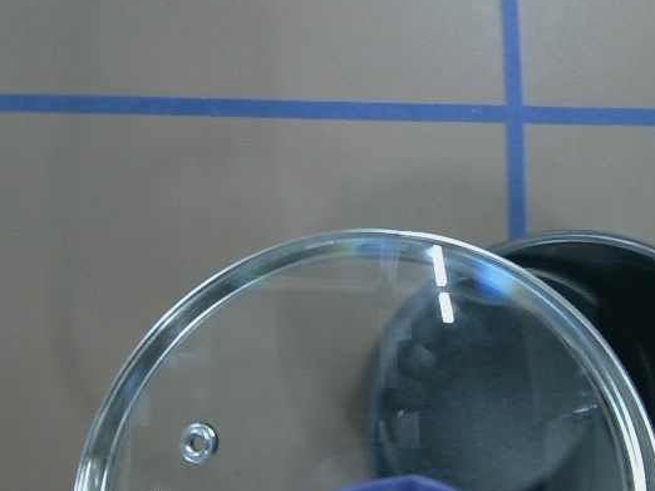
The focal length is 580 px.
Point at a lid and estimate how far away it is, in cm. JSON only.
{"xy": [451, 334], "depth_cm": 24.4}
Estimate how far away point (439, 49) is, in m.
0.325
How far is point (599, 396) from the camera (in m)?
0.203
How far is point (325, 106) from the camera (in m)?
0.322
